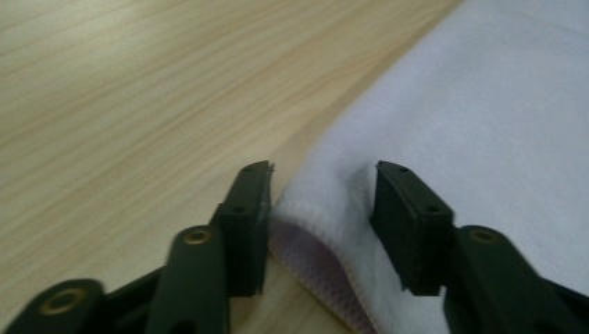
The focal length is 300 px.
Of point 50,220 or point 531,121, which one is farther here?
point 531,121

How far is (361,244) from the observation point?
0.091 metres

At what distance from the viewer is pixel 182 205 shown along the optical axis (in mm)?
107

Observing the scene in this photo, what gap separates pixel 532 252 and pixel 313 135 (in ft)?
0.319

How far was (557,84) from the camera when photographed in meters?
0.188

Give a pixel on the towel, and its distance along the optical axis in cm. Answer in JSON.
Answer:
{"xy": [486, 105], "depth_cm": 16.6}

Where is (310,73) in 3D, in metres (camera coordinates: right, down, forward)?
(0.008, -0.046, 0.148)

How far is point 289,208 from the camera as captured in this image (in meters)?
0.090

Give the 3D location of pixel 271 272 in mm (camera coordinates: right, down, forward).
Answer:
(-7, 32, 92)

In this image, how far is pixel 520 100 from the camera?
17.5 centimetres

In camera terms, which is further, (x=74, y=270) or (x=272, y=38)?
(x=272, y=38)

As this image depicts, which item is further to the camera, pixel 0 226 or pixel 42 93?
pixel 42 93

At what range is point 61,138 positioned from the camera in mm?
108

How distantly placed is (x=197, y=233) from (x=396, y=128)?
100 millimetres

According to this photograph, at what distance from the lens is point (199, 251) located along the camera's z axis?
0.063 meters

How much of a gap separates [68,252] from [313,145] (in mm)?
93

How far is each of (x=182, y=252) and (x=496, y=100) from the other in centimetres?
18.3

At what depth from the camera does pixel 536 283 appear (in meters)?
0.054
